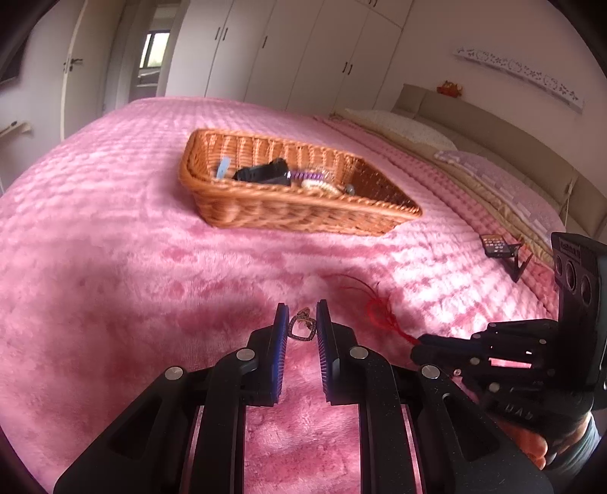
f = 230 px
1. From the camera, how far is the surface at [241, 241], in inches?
Roughly 8.5 inches
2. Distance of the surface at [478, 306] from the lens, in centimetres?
Roughly 25.5 centimetres
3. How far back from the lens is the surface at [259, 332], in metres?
Roughly 0.098 metres
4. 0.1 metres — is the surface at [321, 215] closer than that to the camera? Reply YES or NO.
NO
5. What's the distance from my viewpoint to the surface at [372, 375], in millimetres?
Roughly 68 millimetres
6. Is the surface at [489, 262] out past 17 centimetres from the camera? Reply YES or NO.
YES
